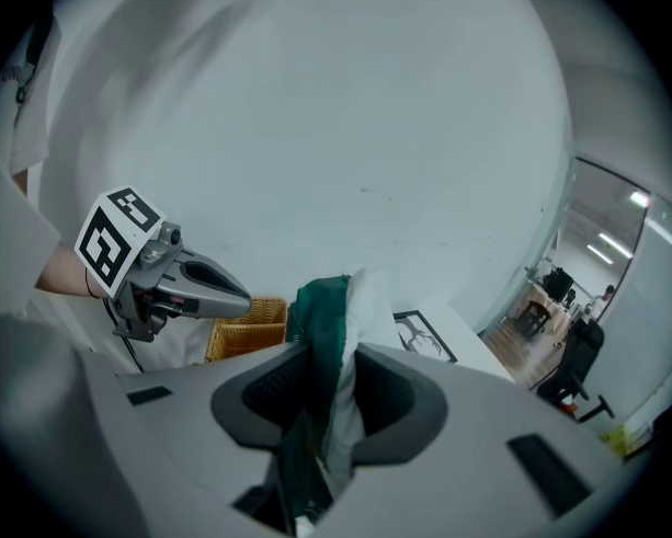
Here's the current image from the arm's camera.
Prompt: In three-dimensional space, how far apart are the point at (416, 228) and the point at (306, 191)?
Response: approx 24.8 centimetres

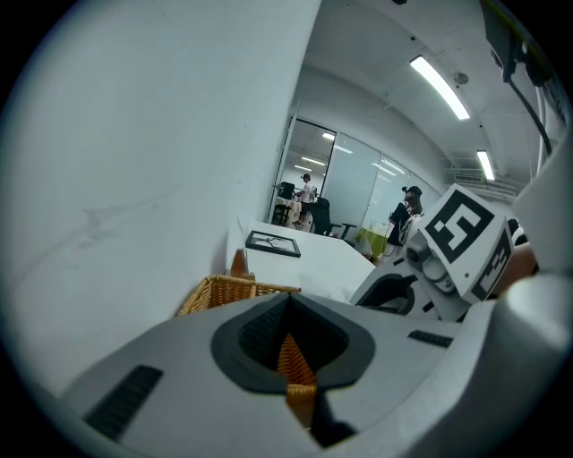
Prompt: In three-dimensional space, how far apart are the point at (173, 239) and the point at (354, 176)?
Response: approx 249.2 centimetres

